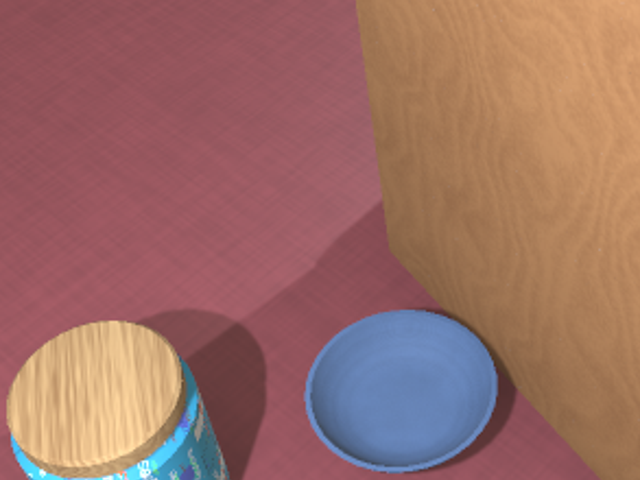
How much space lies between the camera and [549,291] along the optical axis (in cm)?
58.6

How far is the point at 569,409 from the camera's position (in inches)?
25.06

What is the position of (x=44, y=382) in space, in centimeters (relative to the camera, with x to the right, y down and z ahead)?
(-12.6, 6.6, 59.4)

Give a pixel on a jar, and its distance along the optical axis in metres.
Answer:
(119,448), 0.565 metres

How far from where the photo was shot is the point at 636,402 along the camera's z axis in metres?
0.560

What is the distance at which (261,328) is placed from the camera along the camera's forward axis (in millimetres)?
742

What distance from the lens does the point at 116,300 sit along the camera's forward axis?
2.529 ft

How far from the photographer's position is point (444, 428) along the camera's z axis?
675 mm

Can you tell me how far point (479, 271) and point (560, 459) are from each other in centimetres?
11.0

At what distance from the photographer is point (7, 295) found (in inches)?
30.90

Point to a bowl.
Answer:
(400, 391)

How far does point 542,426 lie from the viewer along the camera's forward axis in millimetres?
671

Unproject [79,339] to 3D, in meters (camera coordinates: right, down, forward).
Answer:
(-0.113, 0.047, 0.608)
